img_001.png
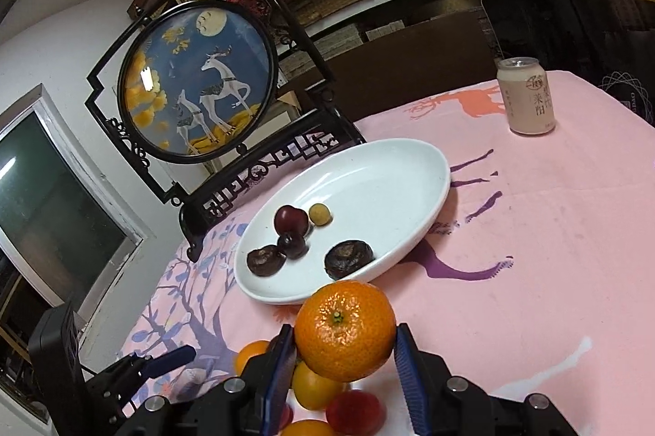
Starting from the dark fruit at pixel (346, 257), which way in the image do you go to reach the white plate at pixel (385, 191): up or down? up
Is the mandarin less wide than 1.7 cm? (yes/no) no
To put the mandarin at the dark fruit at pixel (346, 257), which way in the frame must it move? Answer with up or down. up
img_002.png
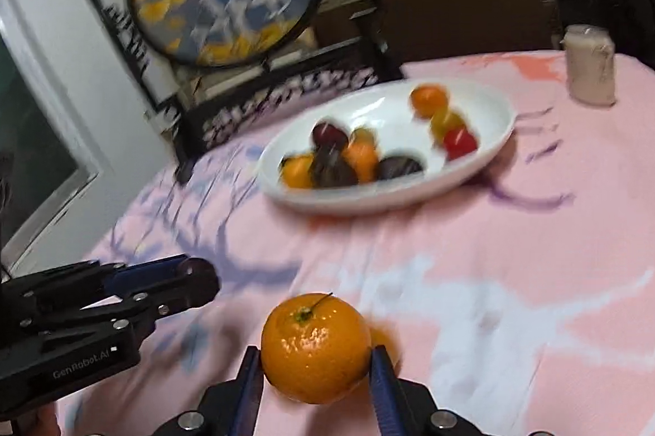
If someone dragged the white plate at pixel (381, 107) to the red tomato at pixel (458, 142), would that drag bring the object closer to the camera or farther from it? closer
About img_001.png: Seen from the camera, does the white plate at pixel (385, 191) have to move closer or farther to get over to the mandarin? closer
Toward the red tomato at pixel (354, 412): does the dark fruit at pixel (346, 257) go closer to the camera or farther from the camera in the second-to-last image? closer
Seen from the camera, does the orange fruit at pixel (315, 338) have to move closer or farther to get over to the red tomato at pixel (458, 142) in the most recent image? farther
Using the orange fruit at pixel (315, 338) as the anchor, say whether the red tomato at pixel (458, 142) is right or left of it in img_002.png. right
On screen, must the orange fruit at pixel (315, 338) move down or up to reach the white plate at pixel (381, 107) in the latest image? up
